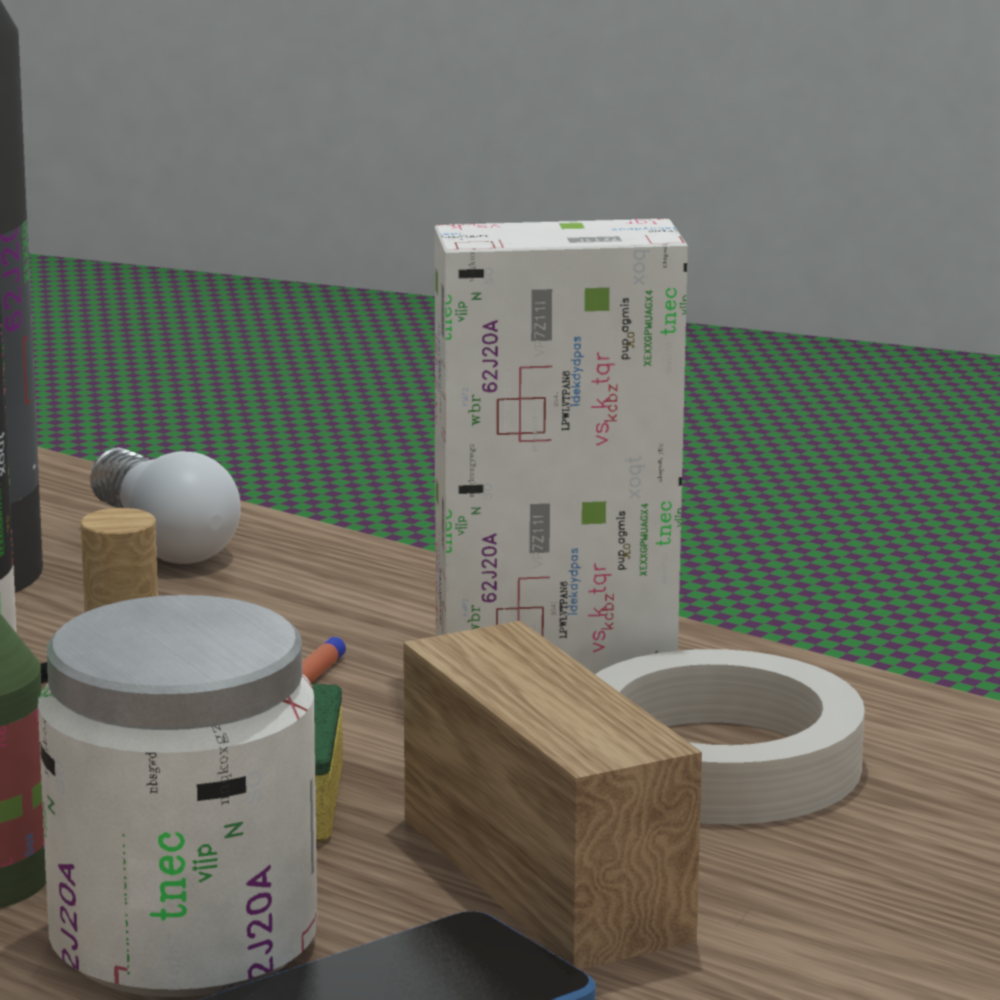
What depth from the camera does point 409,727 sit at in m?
1.139

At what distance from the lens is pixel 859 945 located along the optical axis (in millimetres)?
1065

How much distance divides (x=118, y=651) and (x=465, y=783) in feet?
0.476

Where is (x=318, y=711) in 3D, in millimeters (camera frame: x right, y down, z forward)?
(-65, 76, 1166)

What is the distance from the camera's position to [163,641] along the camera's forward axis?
1.027 m

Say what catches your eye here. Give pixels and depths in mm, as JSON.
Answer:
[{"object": "jar", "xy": [178, 795], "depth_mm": 1000}, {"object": "block", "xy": [552, 793], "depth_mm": 1042}]

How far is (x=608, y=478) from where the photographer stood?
1.226m

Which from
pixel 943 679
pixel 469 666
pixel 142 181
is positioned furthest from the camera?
pixel 142 181

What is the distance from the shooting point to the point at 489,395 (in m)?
1.210

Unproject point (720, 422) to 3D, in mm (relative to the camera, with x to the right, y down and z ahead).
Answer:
(251, -88, 3697)

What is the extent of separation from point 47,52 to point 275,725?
3.365 meters

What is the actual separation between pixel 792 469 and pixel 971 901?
8.063ft

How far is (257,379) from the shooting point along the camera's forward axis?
12.610ft

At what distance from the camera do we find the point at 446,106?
409.8 cm

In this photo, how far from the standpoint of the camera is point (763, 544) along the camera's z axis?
10.890 feet

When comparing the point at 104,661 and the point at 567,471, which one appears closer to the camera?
the point at 104,661

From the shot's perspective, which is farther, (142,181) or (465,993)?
(142,181)

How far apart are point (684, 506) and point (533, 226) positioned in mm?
2216
